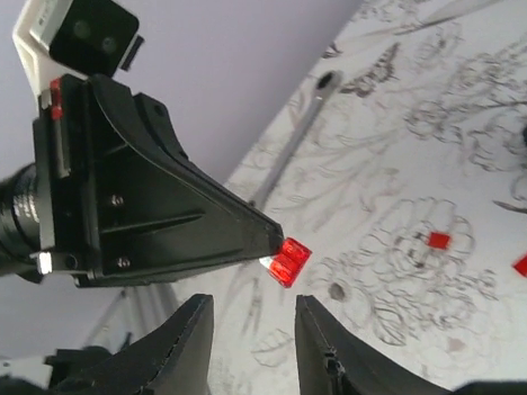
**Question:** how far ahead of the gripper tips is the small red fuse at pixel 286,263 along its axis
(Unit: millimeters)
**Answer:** Roughly 31 millimeters.

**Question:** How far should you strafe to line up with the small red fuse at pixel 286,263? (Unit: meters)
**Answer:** Right by 0.017 meters.

